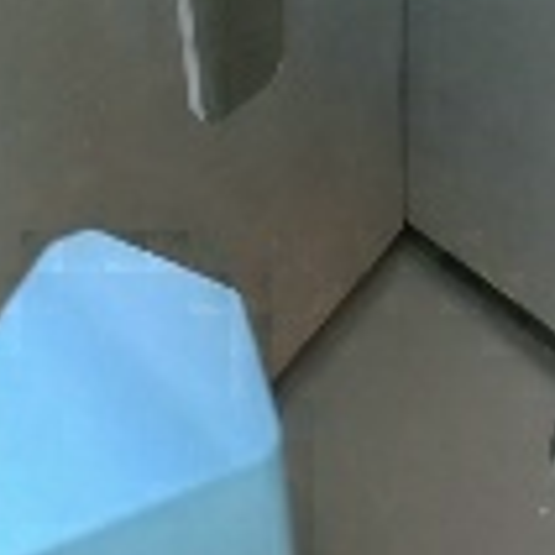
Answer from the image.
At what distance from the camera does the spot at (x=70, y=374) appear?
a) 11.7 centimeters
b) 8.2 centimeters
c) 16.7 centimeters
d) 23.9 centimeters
c) 16.7 centimeters
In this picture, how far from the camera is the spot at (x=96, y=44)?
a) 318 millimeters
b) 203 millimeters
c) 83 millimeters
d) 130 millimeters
a) 318 millimeters
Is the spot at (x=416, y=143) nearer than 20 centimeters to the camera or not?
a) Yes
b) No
b) No
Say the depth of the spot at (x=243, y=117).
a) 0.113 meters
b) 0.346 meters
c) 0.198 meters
b) 0.346 meters
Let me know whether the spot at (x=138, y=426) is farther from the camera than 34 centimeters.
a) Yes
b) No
b) No
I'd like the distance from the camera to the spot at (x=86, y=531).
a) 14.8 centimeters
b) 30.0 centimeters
a) 14.8 centimeters
